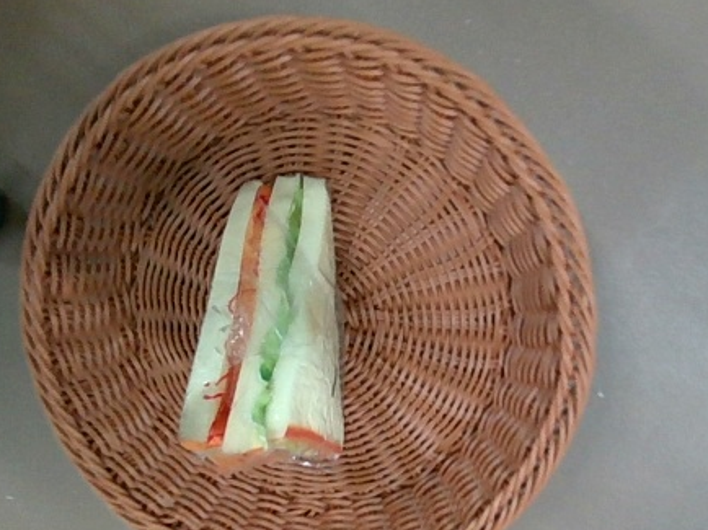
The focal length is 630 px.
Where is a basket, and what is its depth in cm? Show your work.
Location: (457, 273)
Opposite edges: (23, 293), (596, 320)
Size in pixels = √((596 - 23)² + (320 - 293)²) = 574 px
Actual size ≈ 28.9 cm
Distance = focal length × actual size / size in pixels = 630 × 28.9 / 574 = 31.7 cm
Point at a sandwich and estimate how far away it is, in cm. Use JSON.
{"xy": [266, 335], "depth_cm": 27.1}
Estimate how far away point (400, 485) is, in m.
0.368
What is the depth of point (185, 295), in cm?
36.0
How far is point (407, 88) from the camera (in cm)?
29.5
